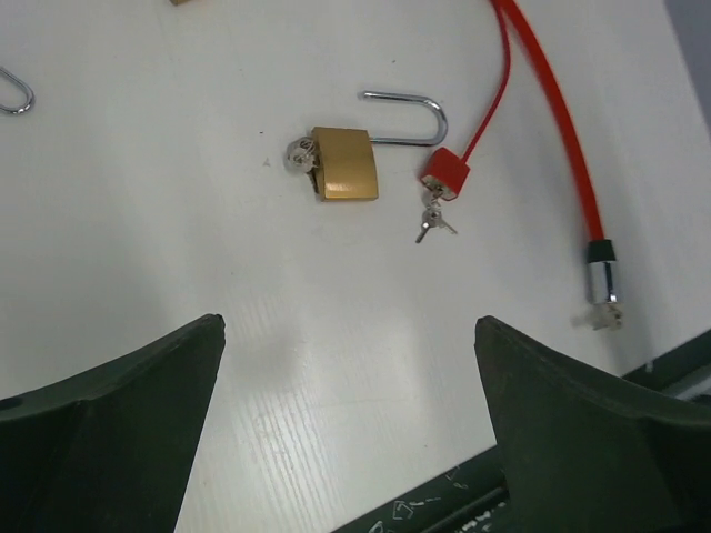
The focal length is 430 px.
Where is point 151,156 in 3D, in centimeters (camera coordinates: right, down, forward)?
(-14.1, -8.0, 29.2)

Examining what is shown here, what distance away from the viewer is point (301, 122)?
1.096 ft

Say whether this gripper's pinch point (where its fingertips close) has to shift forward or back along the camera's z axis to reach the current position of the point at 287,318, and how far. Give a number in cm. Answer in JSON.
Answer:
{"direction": "forward", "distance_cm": 16.0}

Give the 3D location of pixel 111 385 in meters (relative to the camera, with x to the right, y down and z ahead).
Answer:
(-0.050, 0.023, 0.087)

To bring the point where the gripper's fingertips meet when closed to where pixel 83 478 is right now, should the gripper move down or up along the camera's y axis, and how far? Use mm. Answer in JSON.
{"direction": "down", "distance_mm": 17}

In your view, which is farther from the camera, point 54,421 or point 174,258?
point 174,258

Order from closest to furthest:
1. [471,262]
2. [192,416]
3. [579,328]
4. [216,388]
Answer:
[192,416], [216,388], [471,262], [579,328]

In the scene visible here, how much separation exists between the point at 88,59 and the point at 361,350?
10.87 inches

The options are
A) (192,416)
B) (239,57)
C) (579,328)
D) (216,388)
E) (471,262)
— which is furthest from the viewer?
(579,328)

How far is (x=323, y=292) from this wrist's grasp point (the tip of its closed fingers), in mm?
173

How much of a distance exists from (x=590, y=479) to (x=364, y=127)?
1.046 feet

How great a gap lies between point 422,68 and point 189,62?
19.5 centimetres

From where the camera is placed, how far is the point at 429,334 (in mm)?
346

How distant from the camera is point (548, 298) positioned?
0.394 meters

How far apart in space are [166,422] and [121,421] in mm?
21

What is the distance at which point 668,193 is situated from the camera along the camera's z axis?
473 mm

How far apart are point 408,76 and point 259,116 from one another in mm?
140

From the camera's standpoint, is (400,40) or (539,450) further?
(400,40)

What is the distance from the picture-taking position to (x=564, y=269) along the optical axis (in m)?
0.405

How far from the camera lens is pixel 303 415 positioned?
0.304m

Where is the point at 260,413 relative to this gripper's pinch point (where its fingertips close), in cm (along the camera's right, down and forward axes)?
(-6.3, 7.8, 14.4)

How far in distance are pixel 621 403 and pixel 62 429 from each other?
0.095 meters

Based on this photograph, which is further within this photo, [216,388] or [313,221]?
[313,221]

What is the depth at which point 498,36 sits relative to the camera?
418 millimetres

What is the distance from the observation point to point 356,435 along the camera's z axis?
1.032ft

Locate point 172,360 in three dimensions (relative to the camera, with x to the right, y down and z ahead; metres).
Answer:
(-0.047, 0.022, 0.109)

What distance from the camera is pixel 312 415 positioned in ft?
1.003
